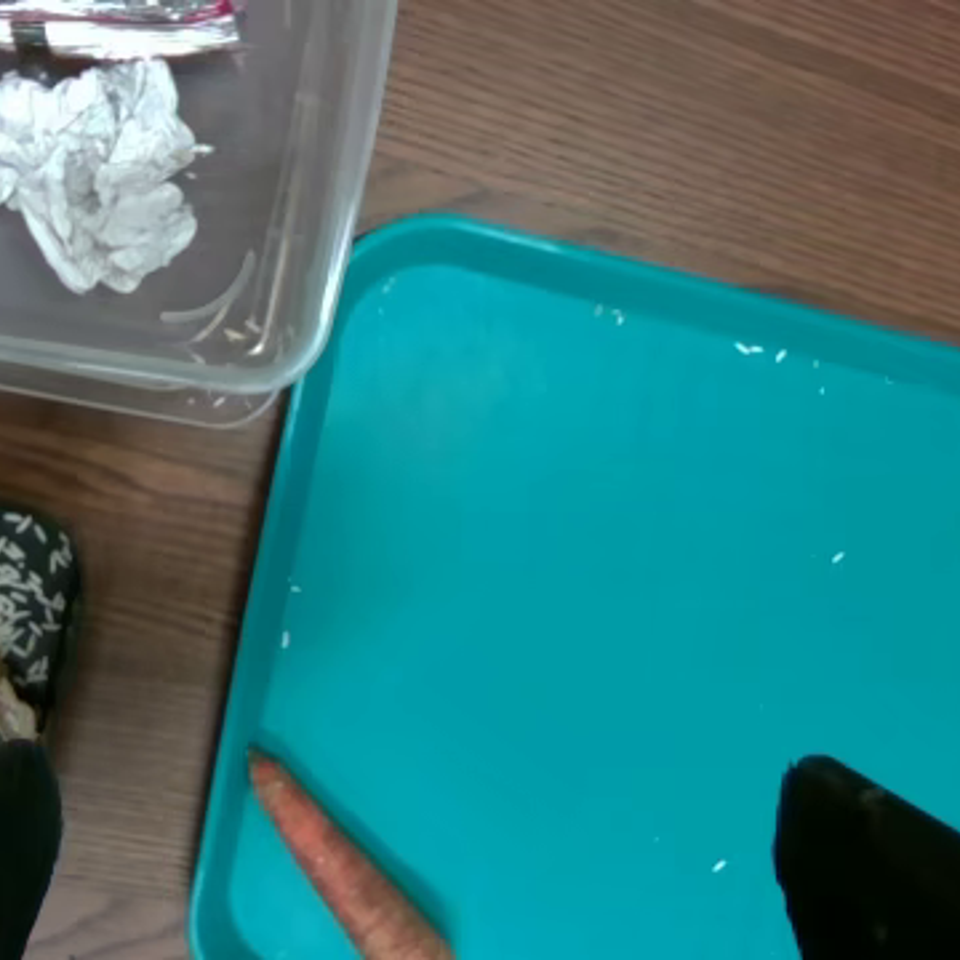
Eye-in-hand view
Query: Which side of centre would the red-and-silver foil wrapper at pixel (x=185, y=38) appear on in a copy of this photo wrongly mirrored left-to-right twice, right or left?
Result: left
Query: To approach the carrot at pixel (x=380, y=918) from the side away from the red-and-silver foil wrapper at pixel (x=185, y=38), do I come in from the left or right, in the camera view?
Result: right
